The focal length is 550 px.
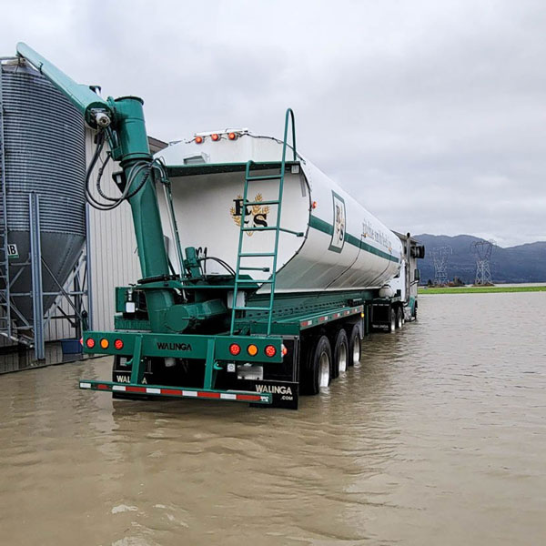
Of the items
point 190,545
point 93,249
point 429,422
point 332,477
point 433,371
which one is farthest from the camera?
point 93,249

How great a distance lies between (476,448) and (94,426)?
14.1 ft

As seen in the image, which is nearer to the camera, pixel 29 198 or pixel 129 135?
pixel 129 135

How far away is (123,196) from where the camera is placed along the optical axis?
6816mm

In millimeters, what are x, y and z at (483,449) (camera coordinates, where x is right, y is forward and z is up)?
(2156, 5641, -1802)

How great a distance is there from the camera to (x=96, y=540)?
3652mm

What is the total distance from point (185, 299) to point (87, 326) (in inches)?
256

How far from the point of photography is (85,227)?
12.0 meters

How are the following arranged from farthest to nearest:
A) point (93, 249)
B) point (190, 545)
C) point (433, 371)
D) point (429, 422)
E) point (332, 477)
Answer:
point (93, 249) → point (433, 371) → point (429, 422) → point (332, 477) → point (190, 545)

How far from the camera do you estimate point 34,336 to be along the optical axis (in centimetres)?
1145

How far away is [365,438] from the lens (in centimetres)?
605

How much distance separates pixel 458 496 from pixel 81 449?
11.9 feet

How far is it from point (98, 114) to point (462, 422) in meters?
5.75

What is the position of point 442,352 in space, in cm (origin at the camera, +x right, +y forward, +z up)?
(403, 1310, -189)

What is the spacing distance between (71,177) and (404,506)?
31.3ft

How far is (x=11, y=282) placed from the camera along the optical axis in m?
10.9

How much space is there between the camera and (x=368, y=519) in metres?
3.97

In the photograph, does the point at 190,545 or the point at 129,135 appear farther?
the point at 129,135

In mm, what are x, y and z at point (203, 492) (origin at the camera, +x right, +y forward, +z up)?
(-561, 4441, -1771)

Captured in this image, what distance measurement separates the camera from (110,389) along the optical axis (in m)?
6.71

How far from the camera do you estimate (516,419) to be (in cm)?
677

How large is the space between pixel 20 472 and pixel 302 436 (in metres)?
2.83

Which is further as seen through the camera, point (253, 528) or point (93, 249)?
point (93, 249)
